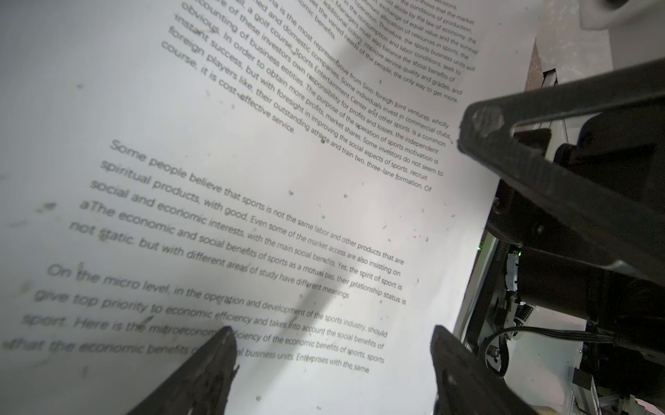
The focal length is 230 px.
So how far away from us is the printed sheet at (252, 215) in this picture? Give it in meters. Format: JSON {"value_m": 0.099}
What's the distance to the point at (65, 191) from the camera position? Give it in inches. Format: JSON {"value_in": 2.7}
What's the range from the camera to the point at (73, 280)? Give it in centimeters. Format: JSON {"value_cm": 6.9}
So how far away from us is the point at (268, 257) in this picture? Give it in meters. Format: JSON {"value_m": 0.103}
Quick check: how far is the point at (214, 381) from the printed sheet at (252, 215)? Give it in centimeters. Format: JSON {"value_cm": 5.6}
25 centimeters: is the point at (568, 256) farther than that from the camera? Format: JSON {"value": false}
